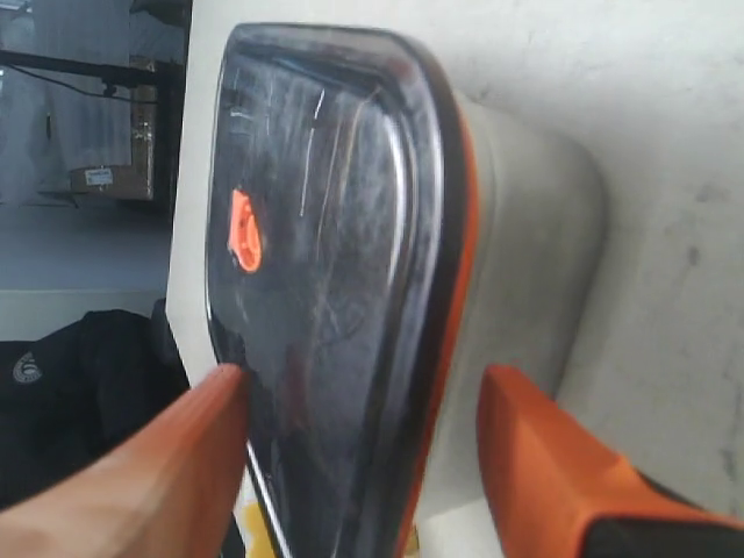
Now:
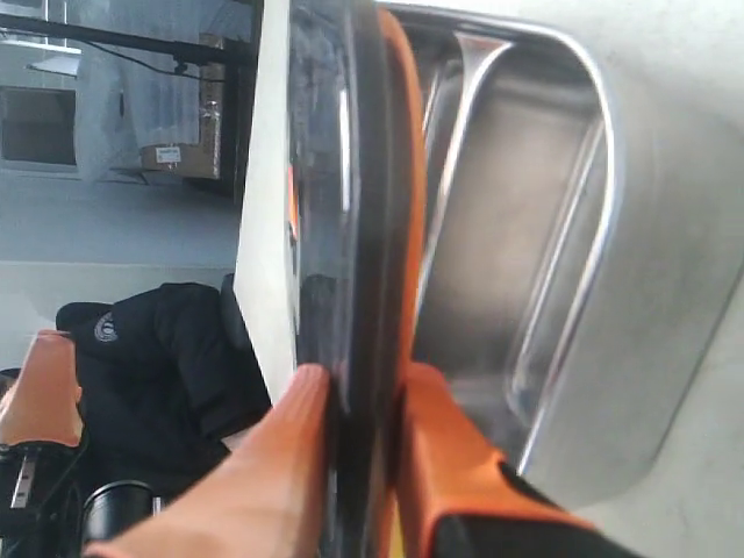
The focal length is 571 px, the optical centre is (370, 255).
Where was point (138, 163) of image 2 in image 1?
[67, 186]
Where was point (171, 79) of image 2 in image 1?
[100, 102]
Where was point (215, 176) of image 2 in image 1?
[149, 197]
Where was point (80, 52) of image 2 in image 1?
[3, 76]
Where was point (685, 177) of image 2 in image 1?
[530, 193]
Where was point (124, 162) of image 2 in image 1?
[52, 185]
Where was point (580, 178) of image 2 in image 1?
hidden
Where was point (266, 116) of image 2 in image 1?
[197, 139]
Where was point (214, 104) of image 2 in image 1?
[146, 125]
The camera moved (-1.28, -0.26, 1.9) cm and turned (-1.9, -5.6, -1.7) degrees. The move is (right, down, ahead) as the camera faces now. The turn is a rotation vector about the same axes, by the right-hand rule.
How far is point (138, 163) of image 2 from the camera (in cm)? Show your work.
Match in image 1: (67, 186)
Lens distortion: small
Corrected for the turn = (67, 186) rotated by (1.9, 5.6, 1.7) degrees = (136, 162)
Shift in x = 136 - 138 = -2 px, too small to triangulate
Estimated depth ≈ 201.1 cm
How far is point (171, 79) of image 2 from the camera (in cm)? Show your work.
Match in image 1: (100, 102)
Lens distortion: small
Corrected for the turn = (100, 102) rotated by (1.9, 5.6, 1.7) degrees = (168, 81)
Shift in x = 168 - 171 = -3 px, too small to triangulate
Estimated depth ≈ 183.1 cm
